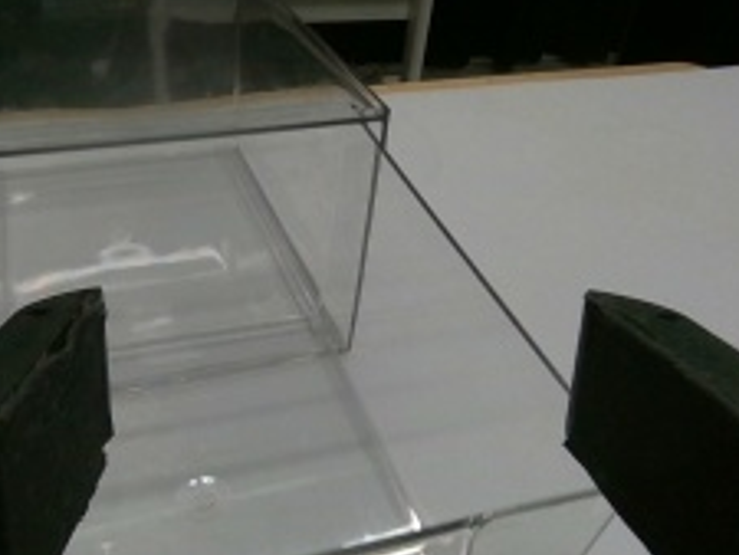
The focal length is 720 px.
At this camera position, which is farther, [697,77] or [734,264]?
[697,77]

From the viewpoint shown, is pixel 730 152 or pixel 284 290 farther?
pixel 730 152

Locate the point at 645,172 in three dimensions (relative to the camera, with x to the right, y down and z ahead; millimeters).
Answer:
(173, -67, 482)

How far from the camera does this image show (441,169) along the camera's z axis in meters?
0.455

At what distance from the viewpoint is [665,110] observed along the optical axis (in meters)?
0.572

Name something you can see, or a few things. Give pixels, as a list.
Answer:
- box [136,182]

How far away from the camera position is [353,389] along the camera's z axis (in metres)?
0.293

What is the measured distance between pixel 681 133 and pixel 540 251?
21.1cm

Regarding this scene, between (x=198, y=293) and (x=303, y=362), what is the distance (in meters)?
0.065

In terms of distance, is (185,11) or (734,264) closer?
(185,11)

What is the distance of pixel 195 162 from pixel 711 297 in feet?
0.877

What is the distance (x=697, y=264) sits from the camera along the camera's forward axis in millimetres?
402

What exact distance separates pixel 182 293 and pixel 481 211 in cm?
18.2

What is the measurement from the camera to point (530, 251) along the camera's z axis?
0.394m

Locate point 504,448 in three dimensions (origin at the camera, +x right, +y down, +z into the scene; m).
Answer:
(0.050, 0.065, 0.280)

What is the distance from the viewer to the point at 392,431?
0.279 m

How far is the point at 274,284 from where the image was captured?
1.119 ft

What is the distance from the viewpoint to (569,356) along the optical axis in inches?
12.94
